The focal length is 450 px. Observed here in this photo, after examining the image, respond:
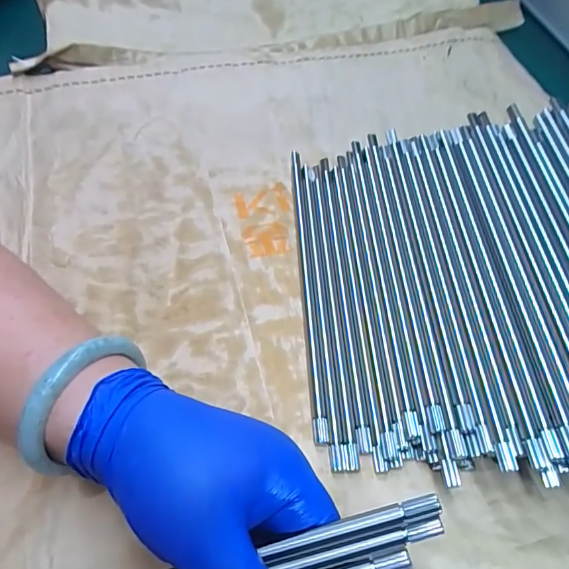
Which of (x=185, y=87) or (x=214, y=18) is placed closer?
(x=185, y=87)

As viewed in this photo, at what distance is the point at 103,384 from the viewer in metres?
0.190

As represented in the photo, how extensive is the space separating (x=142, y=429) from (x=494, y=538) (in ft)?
0.588

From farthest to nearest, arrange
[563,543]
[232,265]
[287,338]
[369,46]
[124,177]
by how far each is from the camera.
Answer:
[369,46] > [124,177] > [232,265] > [287,338] > [563,543]

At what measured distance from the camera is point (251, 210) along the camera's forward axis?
1.144 feet

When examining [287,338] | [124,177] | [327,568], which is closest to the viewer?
[327,568]

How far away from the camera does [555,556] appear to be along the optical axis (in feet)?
0.659

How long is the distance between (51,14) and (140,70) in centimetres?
11.5

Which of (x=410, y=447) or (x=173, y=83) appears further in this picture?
(x=173, y=83)

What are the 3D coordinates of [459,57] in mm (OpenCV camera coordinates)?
(177, -227, 457)

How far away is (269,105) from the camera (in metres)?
0.404

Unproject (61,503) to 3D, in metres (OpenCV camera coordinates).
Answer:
(-0.110, 0.109, 0.223)

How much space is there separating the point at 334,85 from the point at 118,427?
36.4 centimetres

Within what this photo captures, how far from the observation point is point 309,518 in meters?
0.170

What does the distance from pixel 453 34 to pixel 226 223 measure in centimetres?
33.6

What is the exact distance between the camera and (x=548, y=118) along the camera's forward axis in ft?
1.080

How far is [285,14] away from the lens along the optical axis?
520 mm

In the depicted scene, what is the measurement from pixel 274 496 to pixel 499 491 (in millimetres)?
141

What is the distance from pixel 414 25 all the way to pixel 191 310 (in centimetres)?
40.5

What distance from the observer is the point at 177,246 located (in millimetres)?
327

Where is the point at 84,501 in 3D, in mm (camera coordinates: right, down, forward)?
(-100, 109, 224)

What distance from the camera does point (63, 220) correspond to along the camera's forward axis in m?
0.320

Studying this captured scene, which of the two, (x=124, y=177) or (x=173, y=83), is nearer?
(x=124, y=177)
